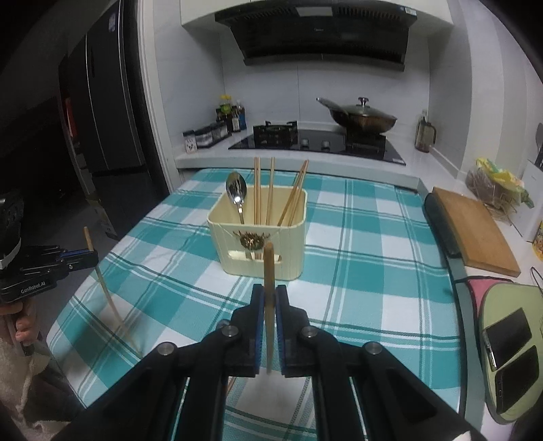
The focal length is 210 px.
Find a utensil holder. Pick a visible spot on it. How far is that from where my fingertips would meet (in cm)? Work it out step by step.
Where the fingertips would meet: at (269, 292), depth ≈ 12.9 cm
Utensil holder: at (232, 237), depth ≈ 33.7 cm
Ahead = object depth - fingertip depth = 33.7 - 12.9 = 20.8 cm
Right of the fingertips ≈ -5.8 cm
Down from the fingertips ≈ -3.1 cm
Straight-line distance = √(ahead² + right² + down²) = √(20.8² + (-5.8)² + (-3.1)²) = 21.8 cm
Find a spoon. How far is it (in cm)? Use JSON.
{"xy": [236, 187], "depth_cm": 39.8}
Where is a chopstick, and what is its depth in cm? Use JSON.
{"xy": [270, 204], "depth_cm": 41.9}
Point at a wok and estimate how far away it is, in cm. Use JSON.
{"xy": [360, 117], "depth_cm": 67.7}
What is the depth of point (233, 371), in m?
0.06
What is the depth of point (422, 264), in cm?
36.8
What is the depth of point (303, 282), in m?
0.38
